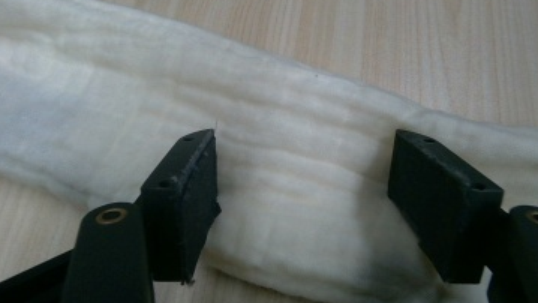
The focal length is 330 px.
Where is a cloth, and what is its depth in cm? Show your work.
Location: (108, 104)
Endpoints: (228, 273), (287, 62)
Size in pixels = √((287 - 228)² + (273 - 62)²) = 219 px
Real size ≈ 6.9 cm
Depth = focal length × real size / size in pixels = 330 × 6.9 / 219 = 10.4 cm
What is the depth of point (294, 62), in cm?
12.7
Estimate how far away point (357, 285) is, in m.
0.083
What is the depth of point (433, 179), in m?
0.076
